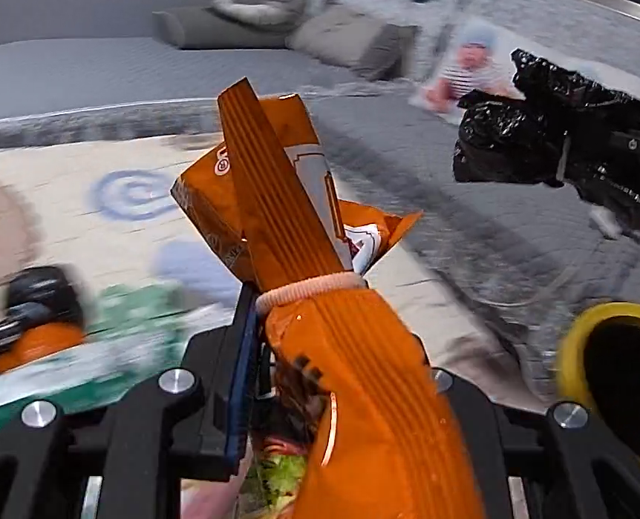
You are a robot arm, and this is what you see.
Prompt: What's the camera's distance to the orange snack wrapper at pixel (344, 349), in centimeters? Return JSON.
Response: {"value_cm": 9.0}

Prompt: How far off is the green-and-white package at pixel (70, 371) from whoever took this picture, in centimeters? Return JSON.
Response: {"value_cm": 22.1}

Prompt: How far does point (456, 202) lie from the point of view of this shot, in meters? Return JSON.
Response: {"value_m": 0.961}

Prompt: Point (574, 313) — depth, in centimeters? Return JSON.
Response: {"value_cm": 78.0}

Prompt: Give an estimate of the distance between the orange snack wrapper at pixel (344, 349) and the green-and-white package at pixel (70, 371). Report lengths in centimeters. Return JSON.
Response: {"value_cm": 19.9}

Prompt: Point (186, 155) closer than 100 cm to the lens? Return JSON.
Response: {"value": true}

